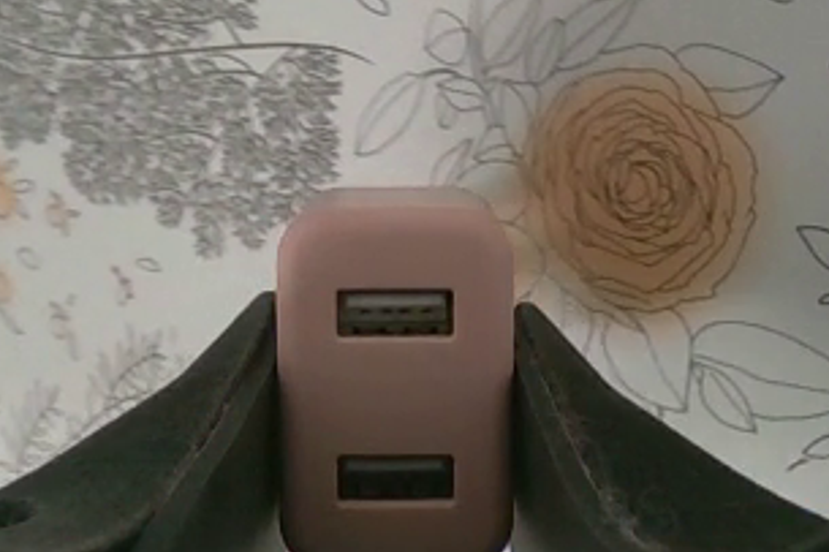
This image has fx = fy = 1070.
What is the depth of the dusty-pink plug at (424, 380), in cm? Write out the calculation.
Real size ~ 2.5 cm
Edge pixels: (281, 380), (512, 380)
Apparent size = 512 - 281 = 231 px
Distance = focal length * real size / apparent size = 1070 * 2.5 / 231 = 11.6 cm
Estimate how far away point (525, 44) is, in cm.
17.4
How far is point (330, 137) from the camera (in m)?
0.203
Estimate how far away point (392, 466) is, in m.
0.118
